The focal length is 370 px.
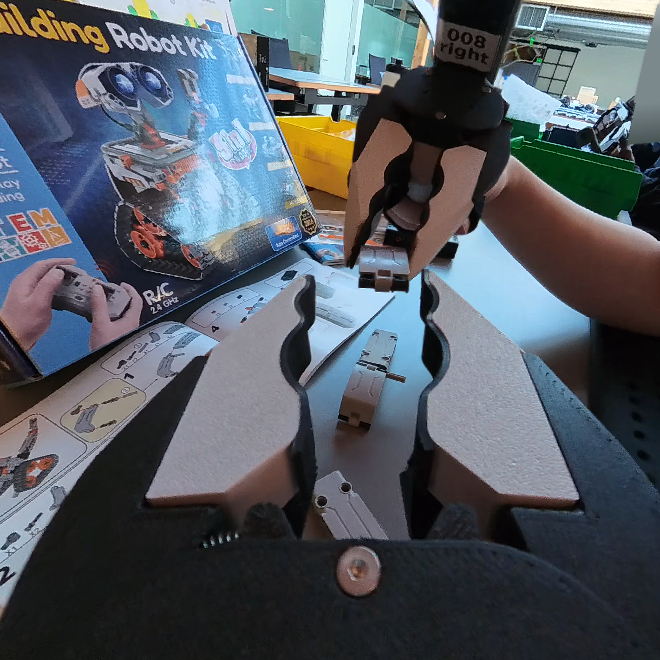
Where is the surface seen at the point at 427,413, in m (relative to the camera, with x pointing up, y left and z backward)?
(-0.017, -0.021, -0.077)

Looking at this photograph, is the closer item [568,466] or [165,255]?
[568,466]

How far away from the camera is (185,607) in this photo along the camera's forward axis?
5.1 cm

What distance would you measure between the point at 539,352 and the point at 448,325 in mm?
319

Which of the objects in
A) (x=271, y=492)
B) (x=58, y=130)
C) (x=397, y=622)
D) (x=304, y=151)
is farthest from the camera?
(x=304, y=151)

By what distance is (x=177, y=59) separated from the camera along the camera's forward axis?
13.06 inches

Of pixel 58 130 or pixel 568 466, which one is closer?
pixel 568 466

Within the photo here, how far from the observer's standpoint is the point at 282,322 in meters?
0.107

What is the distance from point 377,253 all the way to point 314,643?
0.167m

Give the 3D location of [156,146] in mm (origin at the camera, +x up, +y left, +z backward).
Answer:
(148, 135, -307)

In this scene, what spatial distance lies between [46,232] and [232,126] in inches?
7.96

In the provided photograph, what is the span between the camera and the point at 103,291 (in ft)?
0.876

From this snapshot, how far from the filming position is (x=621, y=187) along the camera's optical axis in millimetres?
705

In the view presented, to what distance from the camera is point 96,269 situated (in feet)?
0.871

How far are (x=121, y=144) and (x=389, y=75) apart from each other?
2.924 feet

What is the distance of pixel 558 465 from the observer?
6.5cm

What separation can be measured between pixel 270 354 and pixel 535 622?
0.234 ft

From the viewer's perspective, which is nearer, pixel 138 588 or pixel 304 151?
pixel 138 588

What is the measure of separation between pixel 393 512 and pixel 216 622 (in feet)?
0.631

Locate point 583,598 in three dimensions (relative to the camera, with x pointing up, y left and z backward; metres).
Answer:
(-0.034, -0.032, -0.046)

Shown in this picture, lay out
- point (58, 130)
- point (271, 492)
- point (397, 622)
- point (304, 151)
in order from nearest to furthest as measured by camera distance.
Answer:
point (397, 622) → point (271, 492) → point (58, 130) → point (304, 151)

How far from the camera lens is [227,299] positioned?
36.1 centimetres

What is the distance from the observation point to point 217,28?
0.484 m
